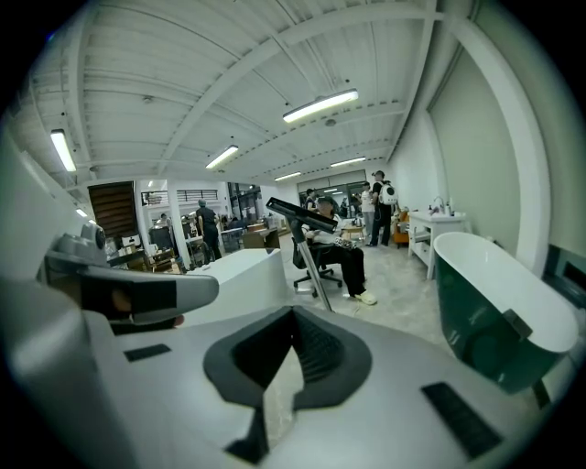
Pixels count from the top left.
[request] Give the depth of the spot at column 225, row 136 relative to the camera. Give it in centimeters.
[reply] Estimated at 237.8 centimeters.
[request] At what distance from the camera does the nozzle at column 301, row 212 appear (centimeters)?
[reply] 48.3 centimeters.
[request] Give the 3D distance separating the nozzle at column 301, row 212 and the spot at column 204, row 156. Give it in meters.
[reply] It's about 3.922 meters.
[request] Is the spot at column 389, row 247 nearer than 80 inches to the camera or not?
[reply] No.
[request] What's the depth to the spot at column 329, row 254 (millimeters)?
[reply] Maybe 1477 millimeters.
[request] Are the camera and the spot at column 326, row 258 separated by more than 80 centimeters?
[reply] Yes.
